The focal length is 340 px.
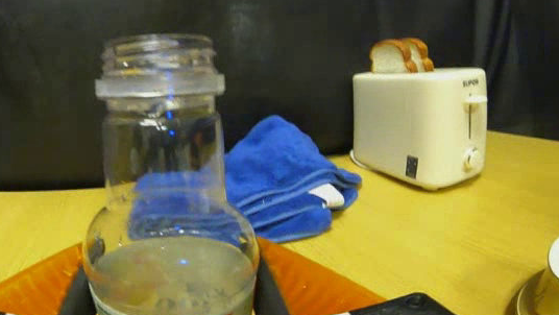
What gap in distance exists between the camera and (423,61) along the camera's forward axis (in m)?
0.440

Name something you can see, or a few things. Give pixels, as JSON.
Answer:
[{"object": "water bottle", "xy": [171, 255]}]

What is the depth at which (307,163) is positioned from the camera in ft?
1.263

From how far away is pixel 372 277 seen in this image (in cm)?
26.0

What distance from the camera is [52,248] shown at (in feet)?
0.912

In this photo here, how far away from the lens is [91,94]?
14.89 inches

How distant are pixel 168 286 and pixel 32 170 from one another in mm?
437

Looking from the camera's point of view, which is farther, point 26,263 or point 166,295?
point 26,263

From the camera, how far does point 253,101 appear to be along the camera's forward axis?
48.1cm

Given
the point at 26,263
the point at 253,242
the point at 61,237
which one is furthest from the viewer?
the point at 61,237

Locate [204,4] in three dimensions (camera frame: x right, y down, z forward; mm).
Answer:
(-92, -233, 397)

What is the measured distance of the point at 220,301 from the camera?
0.099 meters

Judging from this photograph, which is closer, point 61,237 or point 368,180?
point 61,237

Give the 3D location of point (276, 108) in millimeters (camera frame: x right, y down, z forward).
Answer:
(-3, -82, 501)

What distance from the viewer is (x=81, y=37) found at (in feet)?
1.135

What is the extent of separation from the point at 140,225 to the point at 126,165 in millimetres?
22

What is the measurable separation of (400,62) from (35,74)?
1.667 ft

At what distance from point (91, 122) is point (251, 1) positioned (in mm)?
300
